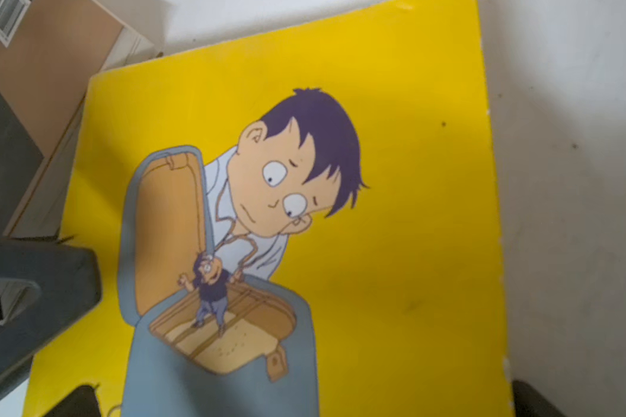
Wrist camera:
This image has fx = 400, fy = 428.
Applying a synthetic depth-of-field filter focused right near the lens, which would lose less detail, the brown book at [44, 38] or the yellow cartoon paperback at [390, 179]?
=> the yellow cartoon paperback
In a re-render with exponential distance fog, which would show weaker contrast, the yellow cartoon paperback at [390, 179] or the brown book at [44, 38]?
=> the brown book
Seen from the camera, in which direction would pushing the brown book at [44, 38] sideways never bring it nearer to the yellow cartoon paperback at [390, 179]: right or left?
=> left
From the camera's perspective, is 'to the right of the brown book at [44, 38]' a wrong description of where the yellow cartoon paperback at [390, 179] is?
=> no
